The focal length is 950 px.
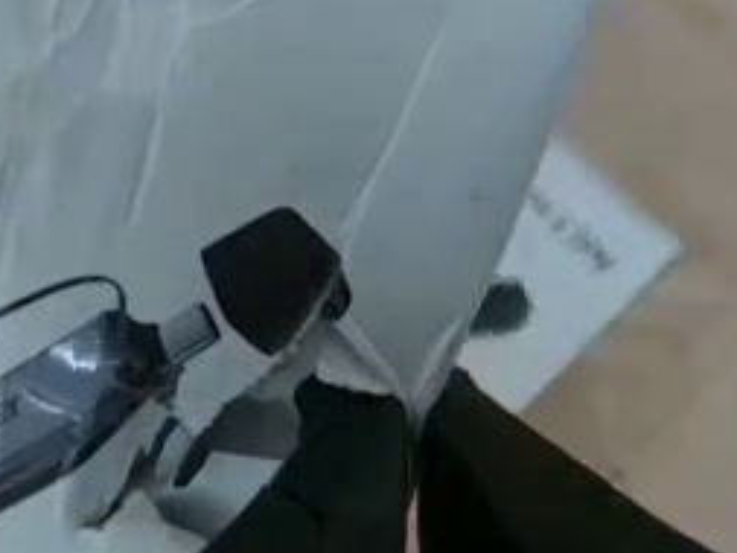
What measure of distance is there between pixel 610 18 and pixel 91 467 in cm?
16.6

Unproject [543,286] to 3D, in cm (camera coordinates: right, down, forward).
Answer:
(4.0, 0.2, 22.2)

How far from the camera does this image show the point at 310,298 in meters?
0.103

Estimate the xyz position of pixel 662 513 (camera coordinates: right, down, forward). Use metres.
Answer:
(0.067, 0.054, 0.222)

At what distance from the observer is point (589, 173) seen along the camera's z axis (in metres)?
0.221

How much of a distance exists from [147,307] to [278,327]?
15 millimetres

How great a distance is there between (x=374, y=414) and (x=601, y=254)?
0.143 metres

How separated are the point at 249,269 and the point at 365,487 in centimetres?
3.6

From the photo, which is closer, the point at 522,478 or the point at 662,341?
the point at 522,478

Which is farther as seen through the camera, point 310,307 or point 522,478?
point 310,307

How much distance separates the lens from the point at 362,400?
0.094 metres

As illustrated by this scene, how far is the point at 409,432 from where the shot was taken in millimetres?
88

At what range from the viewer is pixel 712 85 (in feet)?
0.719

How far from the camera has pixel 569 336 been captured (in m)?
0.223

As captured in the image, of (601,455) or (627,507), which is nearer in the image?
(627,507)

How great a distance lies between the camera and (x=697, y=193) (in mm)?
220

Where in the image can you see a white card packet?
(45, 152)

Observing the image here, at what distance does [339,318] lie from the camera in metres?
0.103
